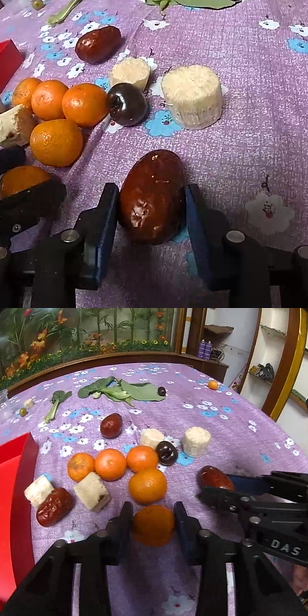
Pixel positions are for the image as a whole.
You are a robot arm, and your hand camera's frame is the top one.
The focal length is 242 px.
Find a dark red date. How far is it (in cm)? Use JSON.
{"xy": [152, 196], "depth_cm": 10.5}
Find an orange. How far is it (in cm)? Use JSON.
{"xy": [20, 179], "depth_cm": 13.1}
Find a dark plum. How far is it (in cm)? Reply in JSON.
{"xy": [127, 104], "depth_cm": 15.6}
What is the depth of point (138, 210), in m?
0.103
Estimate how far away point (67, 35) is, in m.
0.285
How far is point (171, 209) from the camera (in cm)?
10.6
